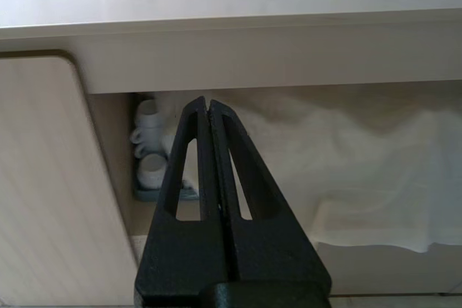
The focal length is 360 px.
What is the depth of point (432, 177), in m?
0.690
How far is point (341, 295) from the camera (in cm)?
99.3
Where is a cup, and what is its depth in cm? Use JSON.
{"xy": [152, 165], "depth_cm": 76.5}
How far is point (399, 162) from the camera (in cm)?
68.6
